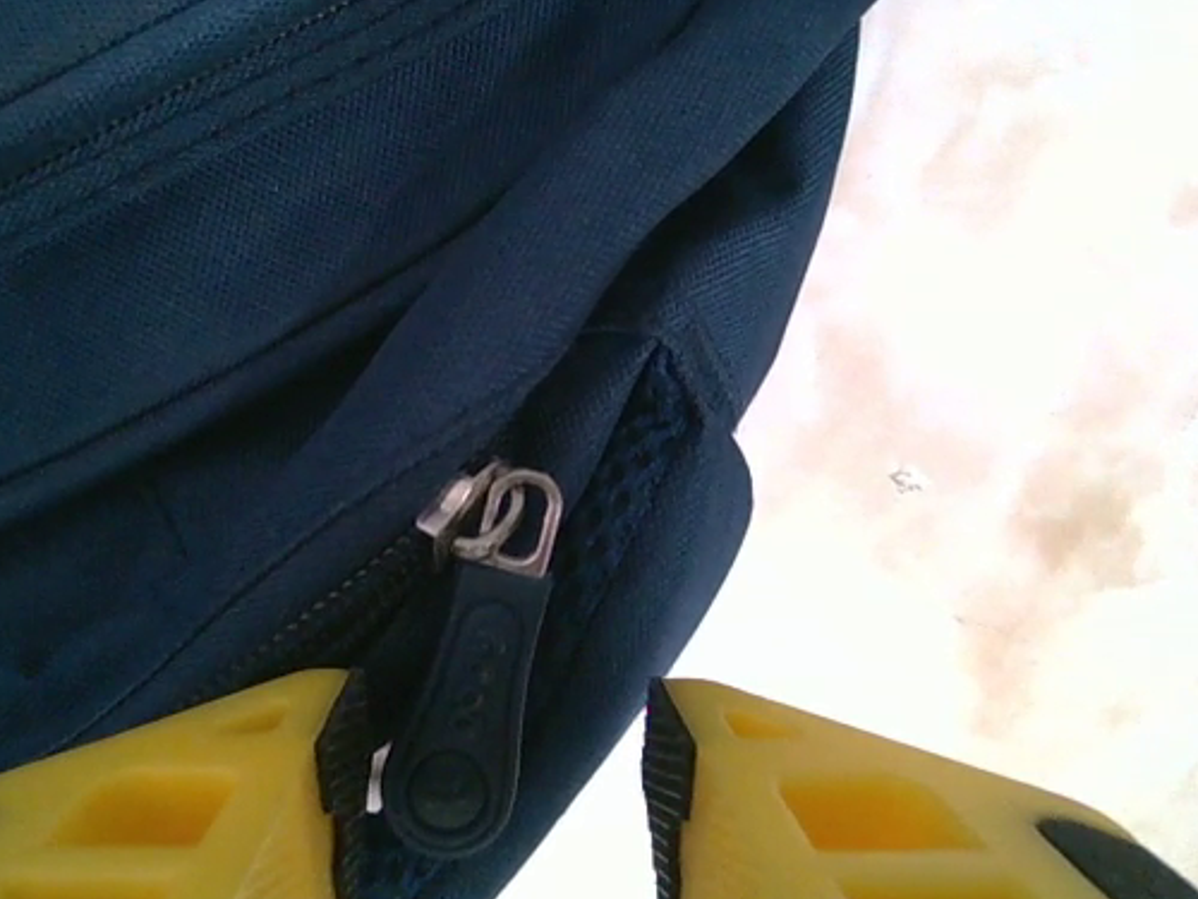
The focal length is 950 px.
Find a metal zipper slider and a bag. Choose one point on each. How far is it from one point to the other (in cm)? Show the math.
Metal zipper slider: at (451, 770), depth ≈ 9.3 cm
Bag: at (247, 166), depth ≈ 11.4 cm
Offset in the image plane ≈ 7.0 cm
Depth offset = 11.4 − 9.3 = 2.1 cm
Total distance = √(offset in the image plane² + depth offset²) = √(7.0² + 2.1²) = 7.3 cm
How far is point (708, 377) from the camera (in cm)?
11.7
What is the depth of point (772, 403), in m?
0.168
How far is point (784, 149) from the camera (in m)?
0.125
